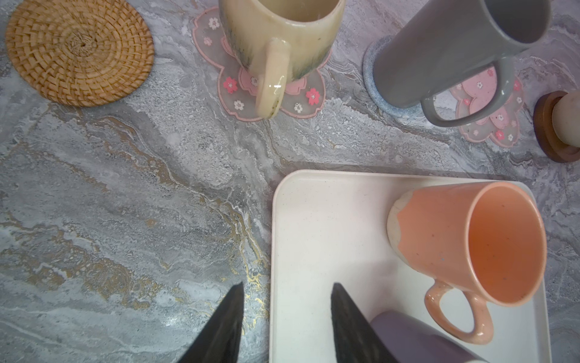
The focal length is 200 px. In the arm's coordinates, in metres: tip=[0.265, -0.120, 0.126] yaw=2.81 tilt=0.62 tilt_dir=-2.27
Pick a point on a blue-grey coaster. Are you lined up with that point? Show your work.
Blue-grey coaster: at (375, 48)
Going straight down, the gripper lands at: (256, 244)
Offset right in the picture ≈ 0.147 m
Offset up in the picture ≈ 0.223 m
Picture right, in the arm's axes = (cos(yaw), sin(yaw)) = (cos(2.81), sin(2.81)) = (-0.946, 0.326)
Picture up, in the arm's axes = (-sin(yaw), cos(yaw)) = (-0.326, -0.946)
Move = offset right · picture right + offset up · picture up = 0.147 · (-0.946, 0.326) + 0.223 · (-0.326, -0.946) = (-0.212, -0.163) m
New position = tip + move = (0.265, -0.120) + (-0.212, -0.163) = (0.053, -0.283) m
Length of the move = √((-0.212)² + (-0.163)²) = 0.267 m
Lined up (within 0.02 m)? 0.267 ≥ 0.02, so no
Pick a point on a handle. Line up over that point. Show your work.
Handle: at (504, 63)
Going straight down, the gripper lands at: (256, 244)
Offset right in the picture ≈ 0.180 m
Offset up in the picture ≈ 0.141 m
Picture right, in the arm's axes = (cos(yaw), sin(yaw)) = (cos(2.81), sin(2.81)) = (-0.946, 0.326)
Picture up, in the arm's axes = (-sin(yaw), cos(yaw)) = (-0.326, -0.946)
Move = offset right · picture right + offset up · picture up = 0.180 · (-0.946, 0.326) + 0.141 · (-0.326, -0.946) = (-0.216, -0.075) m
New position = tip + move = (0.265, -0.120) + (-0.216, -0.075) = (0.049, -0.195) m
Length of the move = √((-0.216)² + (-0.075)²) = 0.229 m
Already lined up (within 0.02 m)? 0.229 ≥ 0.02, so no
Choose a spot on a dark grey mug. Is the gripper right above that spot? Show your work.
Dark grey mug: at (460, 37)
Going straight down, the gripper lands at: (256, 244)
Offset right in the picture ≈ 0.150 m
Offset up in the picture ≈ 0.164 m
Picture right, in the arm's axes = (cos(yaw), sin(yaw)) = (cos(2.81), sin(2.81)) = (-0.946, 0.326)
Picture up, in the arm's axes = (-sin(yaw), cos(yaw)) = (-0.326, -0.946)
Move = offset right · picture right + offset up · picture up = 0.150 · (-0.946, 0.326) + 0.164 · (-0.326, -0.946) = (-0.195, -0.106) m
New position = tip + move = (0.265, -0.120) + (-0.195, -0.106) = (0.070, -0.226) m
Length of the move = √((-0.195)² + (-0.106)²) = 0.222 m
Lined up (within 0.02 m)? 0.222 ≥ 0.02, so no
